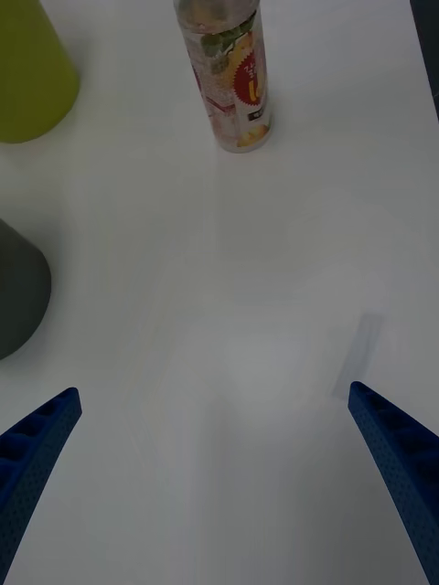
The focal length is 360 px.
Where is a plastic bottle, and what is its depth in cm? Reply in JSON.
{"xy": [230, 78], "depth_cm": 30.3}
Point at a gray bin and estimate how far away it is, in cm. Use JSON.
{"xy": [18, 293], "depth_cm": 34.5}
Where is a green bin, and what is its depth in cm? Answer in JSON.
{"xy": [31, 78], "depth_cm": 41.6}
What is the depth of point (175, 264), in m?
0.375
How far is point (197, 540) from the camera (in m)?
0.290
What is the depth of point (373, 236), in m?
0.339
